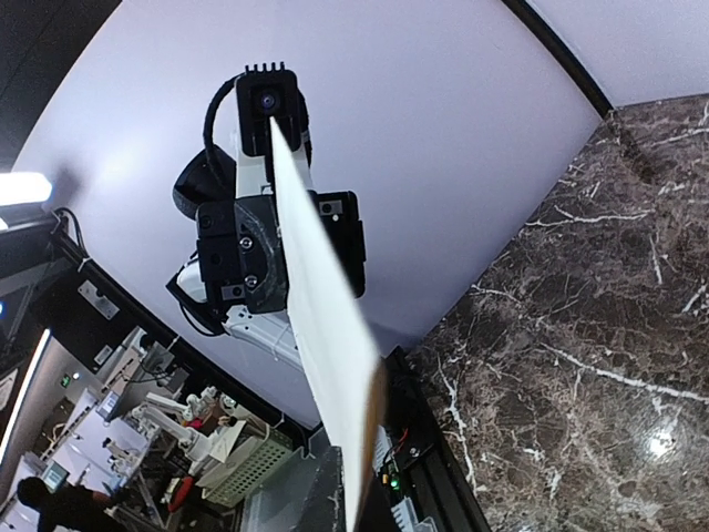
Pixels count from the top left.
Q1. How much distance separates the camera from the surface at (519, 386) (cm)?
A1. About 42.7 cm.

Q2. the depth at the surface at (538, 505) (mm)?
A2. About 284 mm.

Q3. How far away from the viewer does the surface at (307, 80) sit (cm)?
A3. About 63.8 cm.

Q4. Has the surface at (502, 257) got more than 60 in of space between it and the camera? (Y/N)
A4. N.

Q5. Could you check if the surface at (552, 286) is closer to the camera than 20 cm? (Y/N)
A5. N.

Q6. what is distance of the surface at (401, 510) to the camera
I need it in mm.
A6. About 420 mm.

